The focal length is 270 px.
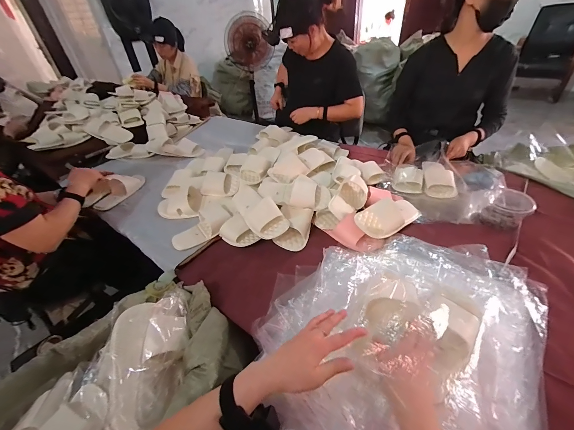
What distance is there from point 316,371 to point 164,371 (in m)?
0.339

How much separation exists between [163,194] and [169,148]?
400mm

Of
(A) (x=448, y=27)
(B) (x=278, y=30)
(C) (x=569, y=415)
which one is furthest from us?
(B) (x=278, y=30)

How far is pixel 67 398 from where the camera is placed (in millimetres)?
527

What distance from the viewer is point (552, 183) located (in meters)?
0.999

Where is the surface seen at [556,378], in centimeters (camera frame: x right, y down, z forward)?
(48.8, 29.7, 48.6)

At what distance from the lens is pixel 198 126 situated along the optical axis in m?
1.667

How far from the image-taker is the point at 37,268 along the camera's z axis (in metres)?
0.800

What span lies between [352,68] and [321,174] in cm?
68.3

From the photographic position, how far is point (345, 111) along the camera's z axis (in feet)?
4.688

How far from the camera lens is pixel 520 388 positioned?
1.480 feet

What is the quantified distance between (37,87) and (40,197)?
1.412 meters

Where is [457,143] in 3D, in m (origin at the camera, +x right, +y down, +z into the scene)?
(0.680, -0.284, 1.080)

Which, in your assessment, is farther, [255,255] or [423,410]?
[255,255]

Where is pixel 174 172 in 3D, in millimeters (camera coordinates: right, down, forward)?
(-492, -184, 1158)

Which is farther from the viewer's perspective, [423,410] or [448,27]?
[448,27]

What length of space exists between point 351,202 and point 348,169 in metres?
0.183

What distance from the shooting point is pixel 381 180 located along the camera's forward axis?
1027 mm

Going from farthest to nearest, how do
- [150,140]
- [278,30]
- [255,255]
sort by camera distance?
1. [150,140]
2. [278,30]
3. [255,255]

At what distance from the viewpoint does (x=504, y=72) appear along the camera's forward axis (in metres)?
1.086

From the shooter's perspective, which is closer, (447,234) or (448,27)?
(447,234)

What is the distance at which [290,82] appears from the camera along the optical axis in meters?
1.618

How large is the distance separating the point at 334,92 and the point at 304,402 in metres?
1.384
